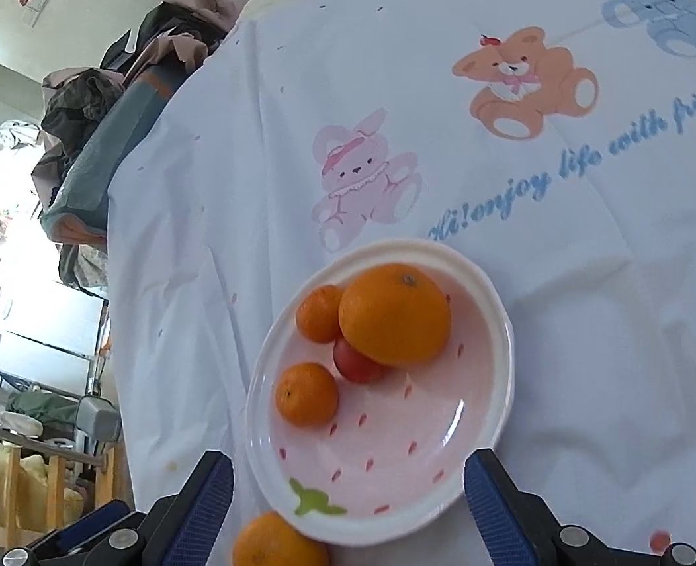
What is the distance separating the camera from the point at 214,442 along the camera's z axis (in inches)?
12.06

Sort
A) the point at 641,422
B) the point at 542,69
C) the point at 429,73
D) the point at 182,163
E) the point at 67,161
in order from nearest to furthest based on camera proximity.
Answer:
the point at 641,422, the point at 542,69, the point at 429,73, the point at 182,163, the point at 67,161

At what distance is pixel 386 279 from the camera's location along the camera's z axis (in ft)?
0.732

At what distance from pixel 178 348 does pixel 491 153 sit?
1.142 feet

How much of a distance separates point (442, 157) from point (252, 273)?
20.5 centimetres

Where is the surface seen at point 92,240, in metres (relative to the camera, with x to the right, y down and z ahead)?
(-0.369, -0.076, 0.511)

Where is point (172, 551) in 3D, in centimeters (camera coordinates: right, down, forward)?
(-3.8, 5.5, 6.6)

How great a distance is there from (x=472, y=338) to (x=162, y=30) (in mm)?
1228

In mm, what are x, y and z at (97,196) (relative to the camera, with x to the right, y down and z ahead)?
(-361, -141, 508)

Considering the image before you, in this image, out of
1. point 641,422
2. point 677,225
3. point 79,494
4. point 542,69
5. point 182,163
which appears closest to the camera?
point 641,422

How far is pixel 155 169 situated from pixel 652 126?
59.4 cm

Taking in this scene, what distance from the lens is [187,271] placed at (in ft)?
1.520

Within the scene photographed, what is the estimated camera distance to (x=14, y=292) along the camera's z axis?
1913mm

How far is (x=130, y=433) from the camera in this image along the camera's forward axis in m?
0.414

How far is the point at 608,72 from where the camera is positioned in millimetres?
223

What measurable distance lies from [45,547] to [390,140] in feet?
1.333

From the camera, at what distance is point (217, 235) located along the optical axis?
45.2 centimetres

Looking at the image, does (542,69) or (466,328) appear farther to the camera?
(542,69)

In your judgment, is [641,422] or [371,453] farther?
[371,453]

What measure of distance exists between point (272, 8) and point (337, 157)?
53.2cm

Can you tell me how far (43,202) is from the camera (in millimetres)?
706

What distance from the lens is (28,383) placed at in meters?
1.782

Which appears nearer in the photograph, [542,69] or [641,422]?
[641,422]
